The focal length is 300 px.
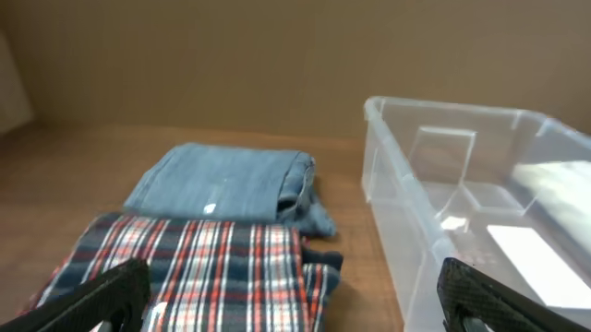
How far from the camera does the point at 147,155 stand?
1.730ft

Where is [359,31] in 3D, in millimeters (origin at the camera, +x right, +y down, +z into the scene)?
(113, -241, 532)

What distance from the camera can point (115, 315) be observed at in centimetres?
8.1

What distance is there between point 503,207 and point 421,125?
0.176m

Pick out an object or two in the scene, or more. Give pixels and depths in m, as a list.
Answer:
- plaid shirt (212, 267): 0.269 m

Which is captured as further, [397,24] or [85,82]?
[85,82]

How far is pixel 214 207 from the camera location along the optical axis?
351 millimetres

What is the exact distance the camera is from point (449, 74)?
56.7cm

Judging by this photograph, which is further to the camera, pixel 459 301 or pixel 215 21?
pixel 215 21

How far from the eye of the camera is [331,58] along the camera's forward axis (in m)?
0.557

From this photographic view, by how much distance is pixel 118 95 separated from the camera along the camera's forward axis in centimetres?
59.9

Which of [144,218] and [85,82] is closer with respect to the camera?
[144,218]

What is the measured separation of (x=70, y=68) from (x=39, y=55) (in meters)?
0.054

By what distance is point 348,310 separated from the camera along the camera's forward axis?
296 millimetres

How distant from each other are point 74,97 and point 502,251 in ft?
2.583

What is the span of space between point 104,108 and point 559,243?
2.636 feet

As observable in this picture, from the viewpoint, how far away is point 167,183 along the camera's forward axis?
0.380 meters

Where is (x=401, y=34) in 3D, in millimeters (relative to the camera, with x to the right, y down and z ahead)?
(187, -236, 532)
